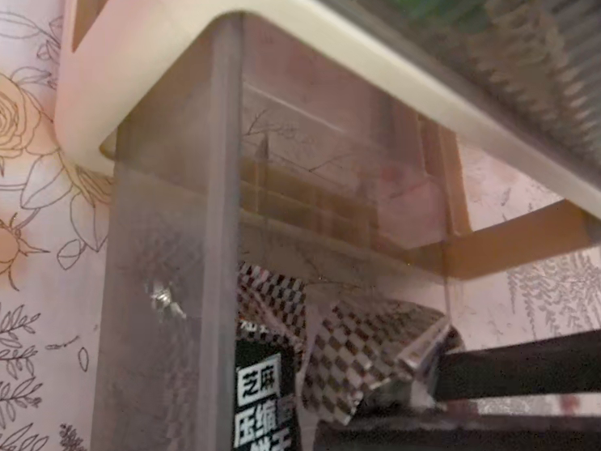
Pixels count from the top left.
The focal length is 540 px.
pixel column 485, row 105 z-depth (cm): 13.2
pixel column 112, row 368 distance to camera (cm): 13.6
farthest of pixel column 81, row 406 and pixel column 230, row 27: pixel column 81, row 406
range to pixel column 412, row 58 (cm): 11.6
pixel column 94, row 215 camera depth (cm): 15.9
depth of pixel column 374, row 15 (cm): 10.9
3D dist pixel column 112, row 368 to pixel column 374, row 15 (cm): 9.9
